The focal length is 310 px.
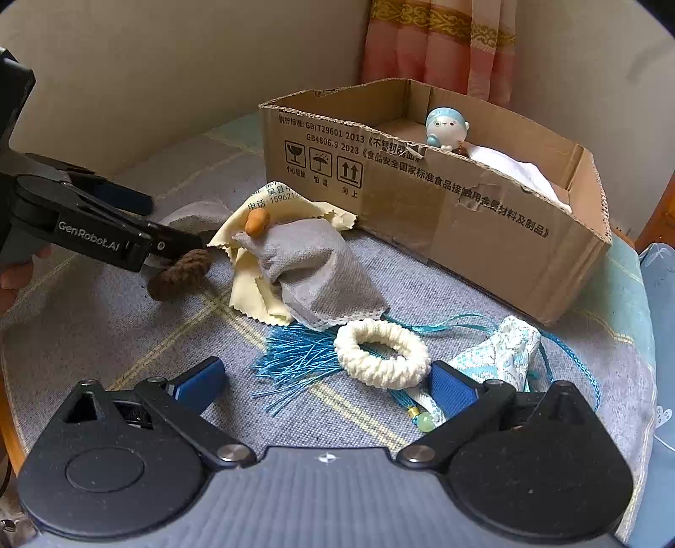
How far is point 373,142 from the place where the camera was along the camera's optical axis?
172 mm

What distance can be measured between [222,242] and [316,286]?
6.4 centimetres

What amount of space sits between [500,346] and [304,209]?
14.6cm

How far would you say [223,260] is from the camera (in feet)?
0.672

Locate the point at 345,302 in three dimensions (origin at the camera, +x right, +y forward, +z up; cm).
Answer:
(1.0, 16.9, -0.7)

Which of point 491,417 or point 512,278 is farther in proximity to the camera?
point 512,278

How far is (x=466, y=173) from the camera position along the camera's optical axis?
5.80 inches

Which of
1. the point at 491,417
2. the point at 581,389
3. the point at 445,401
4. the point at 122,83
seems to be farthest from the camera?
the point at 122,83

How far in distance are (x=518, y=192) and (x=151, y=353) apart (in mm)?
217

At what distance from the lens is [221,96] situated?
37.6 cm

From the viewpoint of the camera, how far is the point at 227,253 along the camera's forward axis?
20.9 cm

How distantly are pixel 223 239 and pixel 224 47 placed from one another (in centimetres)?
35.4

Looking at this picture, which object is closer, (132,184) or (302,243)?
(302,243)

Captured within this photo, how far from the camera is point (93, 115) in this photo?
23.7 cm

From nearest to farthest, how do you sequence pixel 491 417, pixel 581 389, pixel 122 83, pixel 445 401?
pixel 491 417 → pixel 445 401 → pixel 581 389 → pixel 122 83

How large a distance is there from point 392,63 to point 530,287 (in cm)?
63.5

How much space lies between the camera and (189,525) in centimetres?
3.5

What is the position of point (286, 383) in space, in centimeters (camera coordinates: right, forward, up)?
(-2.0, 15.0, -4.7)

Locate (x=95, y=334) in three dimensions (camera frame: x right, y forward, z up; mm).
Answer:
(-149, 160, -29)

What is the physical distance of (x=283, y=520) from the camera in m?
0.039

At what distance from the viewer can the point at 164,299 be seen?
0.178 metres

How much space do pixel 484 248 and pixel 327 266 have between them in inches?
3.66

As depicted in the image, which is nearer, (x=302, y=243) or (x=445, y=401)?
(x=445, y=401)
